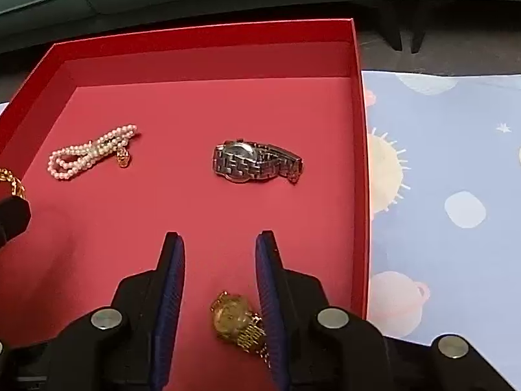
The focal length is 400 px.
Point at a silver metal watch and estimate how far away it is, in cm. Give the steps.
Location: (240, 161)
Opposite edges: (213, 160), (302, 161)
Size in the image = √((302 − 213)² + (161 − 160)²) = 89 px
Real size ≈ 5.2 cm
Distance = focal length × real size ÷ size in the image = 400 × 5.2 ÷ 89 = 23.4 cm
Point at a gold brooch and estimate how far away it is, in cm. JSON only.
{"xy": [236, 325], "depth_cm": 16.4}
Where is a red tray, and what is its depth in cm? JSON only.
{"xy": [283, 85], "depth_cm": 28.2}
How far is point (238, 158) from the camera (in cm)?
22.8
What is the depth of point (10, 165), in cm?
26.5
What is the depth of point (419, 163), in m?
0.21
